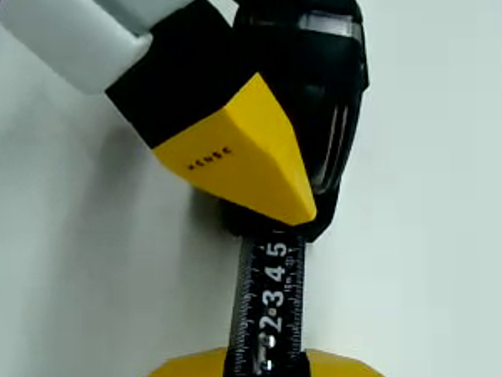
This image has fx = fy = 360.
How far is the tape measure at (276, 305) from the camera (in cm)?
12.0
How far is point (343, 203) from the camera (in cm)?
15.9
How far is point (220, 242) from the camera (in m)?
0.148
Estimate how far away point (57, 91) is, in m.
0.193
